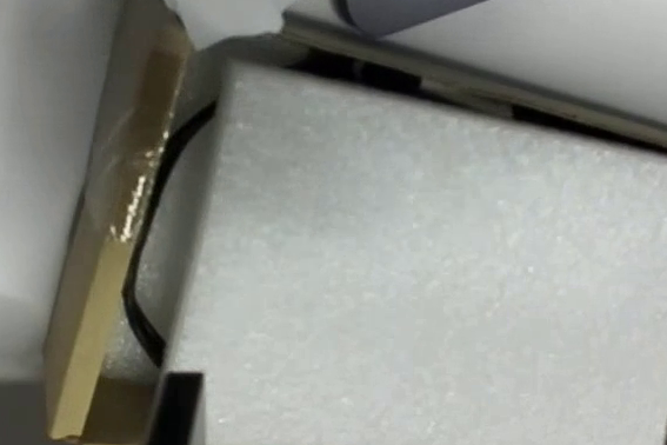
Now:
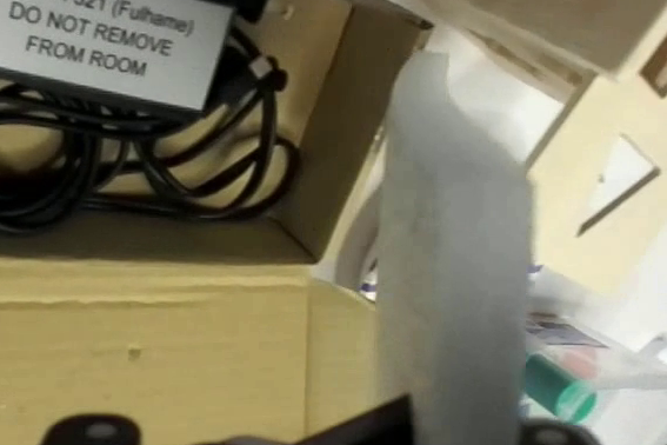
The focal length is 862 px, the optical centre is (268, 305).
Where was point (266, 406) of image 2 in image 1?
out of view
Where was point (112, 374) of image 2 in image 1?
out of view
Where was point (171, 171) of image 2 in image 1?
hidden
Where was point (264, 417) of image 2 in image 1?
out of view
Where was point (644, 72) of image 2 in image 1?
out of view
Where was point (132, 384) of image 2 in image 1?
out of view
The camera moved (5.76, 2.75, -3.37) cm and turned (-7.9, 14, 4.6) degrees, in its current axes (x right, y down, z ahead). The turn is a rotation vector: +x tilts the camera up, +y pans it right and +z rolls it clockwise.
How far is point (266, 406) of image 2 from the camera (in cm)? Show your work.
Match in image 1: out of view, so can't triangulate
Depth ≈ 39.4 cm
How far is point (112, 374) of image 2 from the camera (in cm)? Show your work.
Match in image 1: out of view, so can't triangulate
Depth ≈ 34.4 cm
